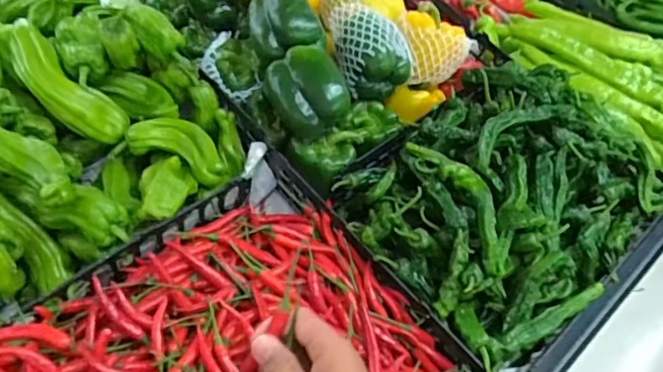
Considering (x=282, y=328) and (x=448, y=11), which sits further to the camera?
(x=448, y=11)

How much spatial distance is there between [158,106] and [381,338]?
376mm

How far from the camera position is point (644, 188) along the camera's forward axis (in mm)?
707

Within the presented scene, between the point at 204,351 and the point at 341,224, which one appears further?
the point at 341,224

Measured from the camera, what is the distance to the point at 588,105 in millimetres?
722

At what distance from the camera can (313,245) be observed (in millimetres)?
579

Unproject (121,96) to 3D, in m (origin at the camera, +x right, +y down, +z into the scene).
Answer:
(-0.253, -0.107, 0.649)

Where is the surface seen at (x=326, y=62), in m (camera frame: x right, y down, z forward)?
(-0.006, -0.141, 0.614)

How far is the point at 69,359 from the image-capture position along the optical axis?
0.445m

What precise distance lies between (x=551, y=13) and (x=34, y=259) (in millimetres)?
906

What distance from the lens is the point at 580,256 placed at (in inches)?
24.77

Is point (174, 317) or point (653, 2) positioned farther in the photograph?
point (653, 2)

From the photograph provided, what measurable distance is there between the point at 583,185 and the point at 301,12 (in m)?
0.438

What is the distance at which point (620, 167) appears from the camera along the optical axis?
77.2 centimetres

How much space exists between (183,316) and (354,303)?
0.544ft

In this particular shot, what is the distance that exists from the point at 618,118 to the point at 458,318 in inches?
16.57

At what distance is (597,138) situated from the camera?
2.203ft

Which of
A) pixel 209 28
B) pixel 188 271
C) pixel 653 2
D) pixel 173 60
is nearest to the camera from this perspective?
pixel 188 271

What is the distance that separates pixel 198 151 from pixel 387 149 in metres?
0.250

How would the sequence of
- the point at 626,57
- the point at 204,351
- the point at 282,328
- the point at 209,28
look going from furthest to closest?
the point at 626,57, the point at 209,28, the point at 204,351, the point at 282,328

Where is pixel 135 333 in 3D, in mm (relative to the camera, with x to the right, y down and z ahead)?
(-173, 131, 475)

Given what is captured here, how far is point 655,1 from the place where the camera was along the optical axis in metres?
1.009

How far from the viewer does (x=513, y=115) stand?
63.7 centimetres
